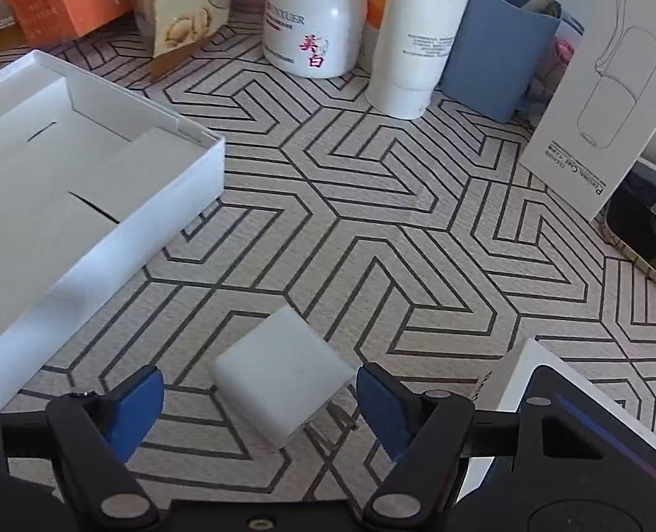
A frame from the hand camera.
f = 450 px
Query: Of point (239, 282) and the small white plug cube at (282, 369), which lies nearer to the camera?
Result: The small white plug cube at (282, 369)
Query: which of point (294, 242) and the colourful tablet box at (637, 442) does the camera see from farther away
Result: Point (294, 242)
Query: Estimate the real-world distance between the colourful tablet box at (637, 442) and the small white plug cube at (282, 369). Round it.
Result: 6 inches
